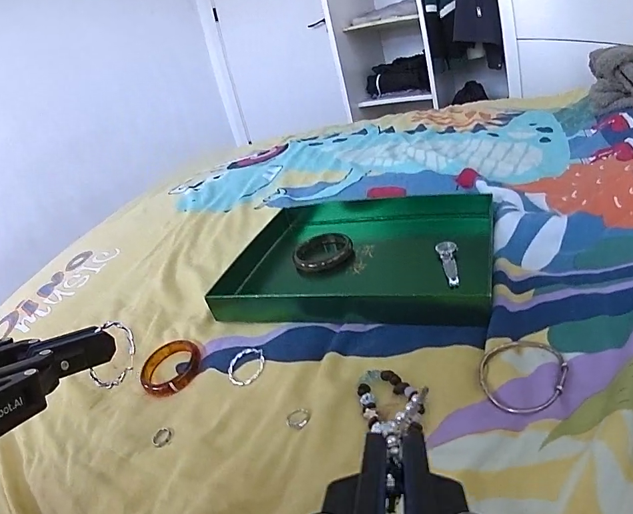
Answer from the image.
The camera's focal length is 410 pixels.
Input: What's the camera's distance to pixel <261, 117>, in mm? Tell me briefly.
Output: Relative to the camera, pixel <261, 117> sits at a depth of 2673 mm.
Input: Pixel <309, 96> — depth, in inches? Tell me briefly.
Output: The camera is separated from pixel <309, 96> by 95.8 in.
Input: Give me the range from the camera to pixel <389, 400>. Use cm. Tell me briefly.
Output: Pixel <389, 400> has a depth from the camera of 29.1 cm.
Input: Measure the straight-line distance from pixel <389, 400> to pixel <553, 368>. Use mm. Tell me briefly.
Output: The direct distance between pixel <389, 400> and pixel <553, 368> works out to 128 mm.
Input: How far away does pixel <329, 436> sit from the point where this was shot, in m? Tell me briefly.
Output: Along the camera's viewing axis, pixel <329, 436> is 0.278 m out.
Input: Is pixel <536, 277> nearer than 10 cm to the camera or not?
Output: no
